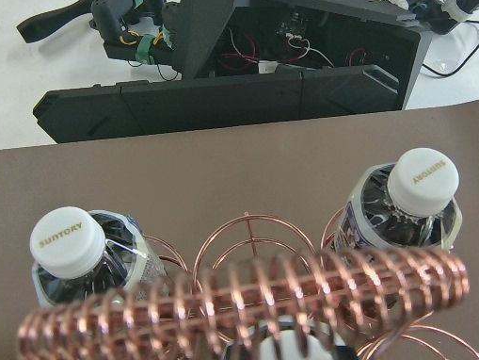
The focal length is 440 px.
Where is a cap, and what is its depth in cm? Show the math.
Location: (68, 237)
Endpoints: (42, 217), (93, 268)
Apparent span = √((93 - 42)² + (268 - 217)²) = 72 px
Real span ≈ 3.6 cm
Depth = focal length · real span / apparent span = 440 · 3.6 / 72 = 22.0 cm
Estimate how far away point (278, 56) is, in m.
0.561
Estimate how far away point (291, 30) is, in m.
0.567
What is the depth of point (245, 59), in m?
0.511
